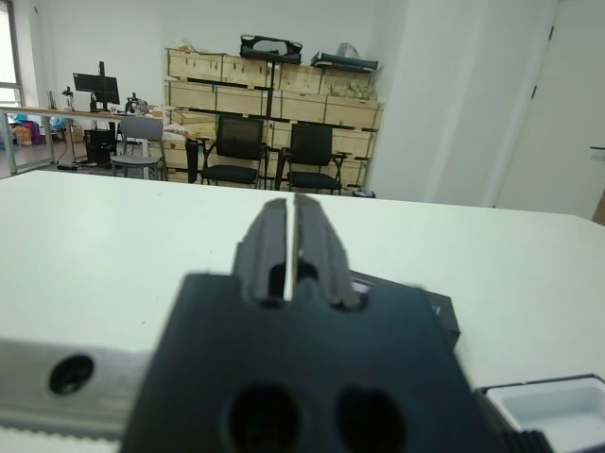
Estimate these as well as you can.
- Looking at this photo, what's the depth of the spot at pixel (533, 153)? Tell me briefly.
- From where the picture was taken, the spot at pixel (533, 153) is about 2.24 m away.
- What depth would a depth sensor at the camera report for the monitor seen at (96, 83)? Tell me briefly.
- The z-distance from the camera to the monitor seen at (96, 83) is 3.17 m.
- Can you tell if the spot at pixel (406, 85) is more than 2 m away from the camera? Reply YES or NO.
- YES.
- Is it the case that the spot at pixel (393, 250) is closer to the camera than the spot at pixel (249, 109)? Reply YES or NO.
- YES.
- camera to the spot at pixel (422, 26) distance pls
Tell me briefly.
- From where the picture was taken, the spot at pixel (422, 26) is about 2.39 m away.
